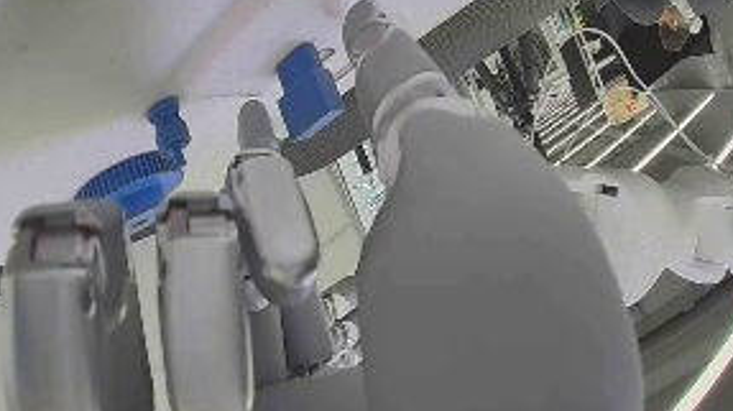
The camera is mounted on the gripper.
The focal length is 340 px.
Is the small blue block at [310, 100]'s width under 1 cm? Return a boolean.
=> False
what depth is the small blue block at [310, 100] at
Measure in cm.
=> About 13.3 cm.
